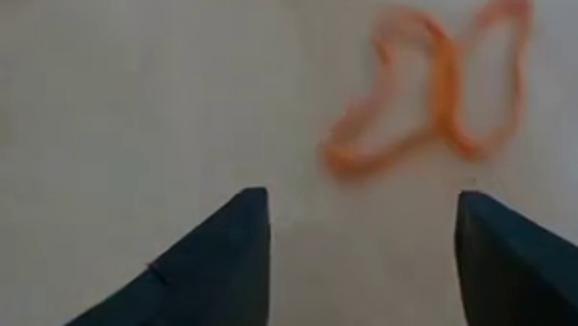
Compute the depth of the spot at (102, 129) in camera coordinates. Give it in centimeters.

roughly 17cm

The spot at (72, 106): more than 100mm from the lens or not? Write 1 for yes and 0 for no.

1

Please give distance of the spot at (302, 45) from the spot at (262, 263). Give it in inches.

roughly 5in

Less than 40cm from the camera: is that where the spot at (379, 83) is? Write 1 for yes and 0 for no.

1

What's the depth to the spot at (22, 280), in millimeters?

roughly 146mm

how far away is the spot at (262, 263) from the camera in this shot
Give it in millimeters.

roughly 96mm

